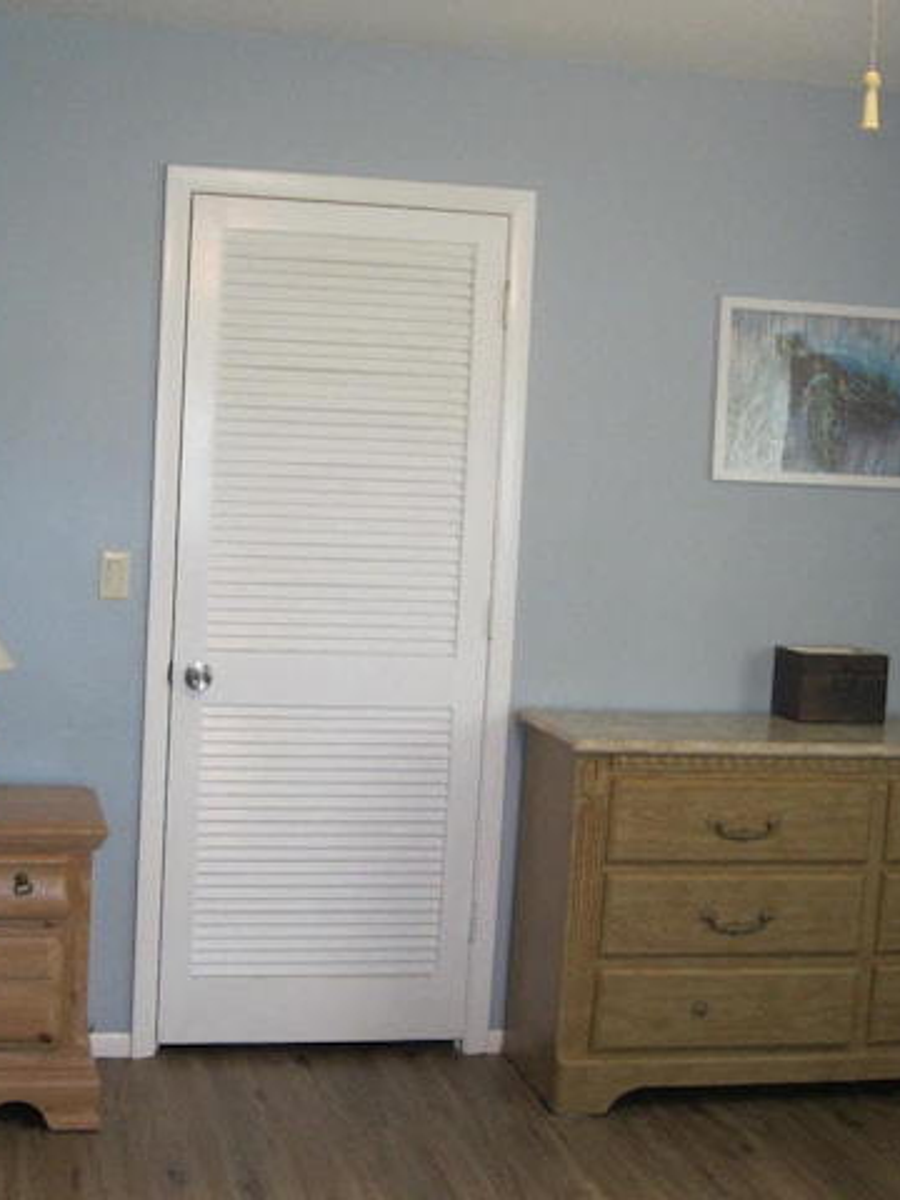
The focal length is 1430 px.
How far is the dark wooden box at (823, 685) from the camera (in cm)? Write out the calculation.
Opposite edges: (771, 683), (888, 687)
Physical size ≈ 27.0 cm
Size in the image = sqrt((888 - 771)^2 + (687 - 683)^2) = 117 px
Distance = focal length * physical size / size in the image = 1430 * 27.0 / 117 = 330.0 cm
